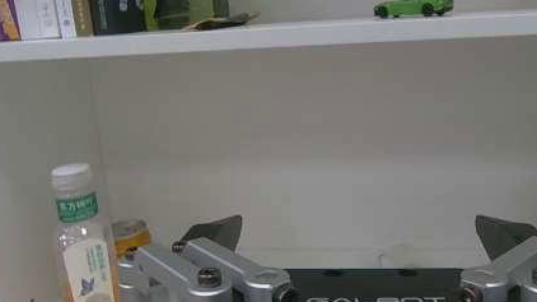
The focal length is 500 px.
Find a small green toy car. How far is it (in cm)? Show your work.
Position in the image: (426, 1)
Opposite edges: (375, 6), (453, 2)
Size in pixels = sqrt((453 - 375)^2 + (6 - 2)^2) = 78 px
Actual size ≈ 7.9 cm
Distance = focal length * actual size / size in pixels = 500 * 7.9 / 78 = 50.6 cm
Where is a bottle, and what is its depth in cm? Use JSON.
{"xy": [84, 246], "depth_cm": 54.7}
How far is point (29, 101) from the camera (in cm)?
62.8
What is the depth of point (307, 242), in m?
0.764
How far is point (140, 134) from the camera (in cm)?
76.2
